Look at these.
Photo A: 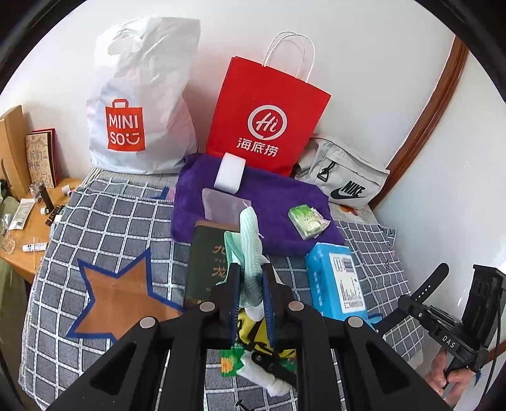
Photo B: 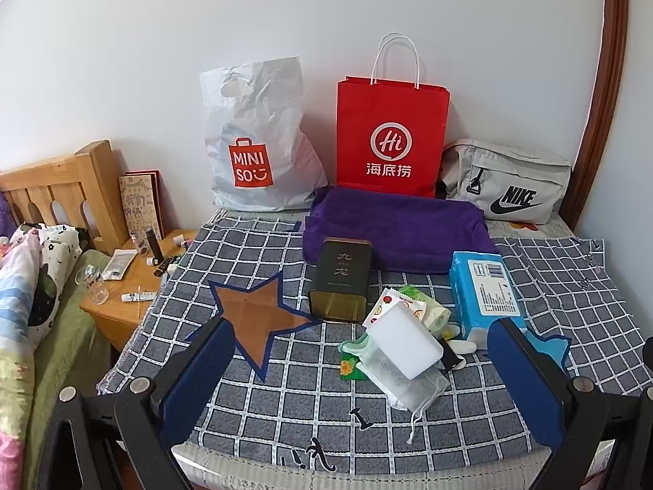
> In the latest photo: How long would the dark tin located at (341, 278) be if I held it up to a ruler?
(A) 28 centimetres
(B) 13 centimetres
(B) 13 centimetres
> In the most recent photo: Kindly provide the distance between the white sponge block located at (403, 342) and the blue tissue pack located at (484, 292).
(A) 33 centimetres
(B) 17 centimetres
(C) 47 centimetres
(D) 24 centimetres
(B) 17 centimetres
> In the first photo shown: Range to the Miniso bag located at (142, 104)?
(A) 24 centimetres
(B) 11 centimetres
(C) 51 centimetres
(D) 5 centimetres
(A) 24 centimetres
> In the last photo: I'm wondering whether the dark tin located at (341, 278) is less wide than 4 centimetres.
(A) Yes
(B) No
(B) No
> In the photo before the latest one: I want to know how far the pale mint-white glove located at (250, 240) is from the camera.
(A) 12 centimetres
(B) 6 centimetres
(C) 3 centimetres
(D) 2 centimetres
(A) 12 centimetres
